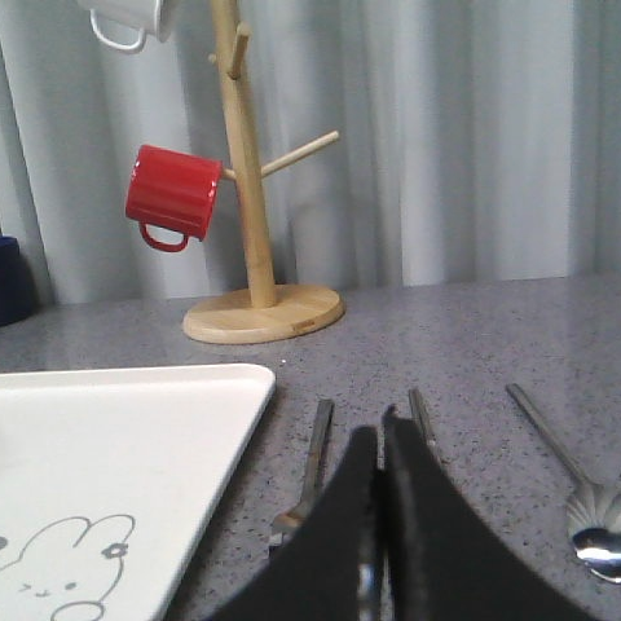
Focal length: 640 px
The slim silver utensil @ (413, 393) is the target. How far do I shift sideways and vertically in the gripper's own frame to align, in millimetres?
21 mm to the right / 139 mm down

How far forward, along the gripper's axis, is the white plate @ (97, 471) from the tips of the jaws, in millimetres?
Roughly 199 mm

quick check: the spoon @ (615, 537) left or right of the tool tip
Right

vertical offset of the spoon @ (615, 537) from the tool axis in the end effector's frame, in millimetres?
119 mm down

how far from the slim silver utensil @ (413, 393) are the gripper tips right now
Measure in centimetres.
Roughly 31.1 cm

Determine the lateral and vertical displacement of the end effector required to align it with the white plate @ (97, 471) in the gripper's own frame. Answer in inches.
6.2 in to the left / 5.7 in down

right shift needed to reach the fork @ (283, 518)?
No

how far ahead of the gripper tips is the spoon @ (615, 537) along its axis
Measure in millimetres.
Roughly 120 mm

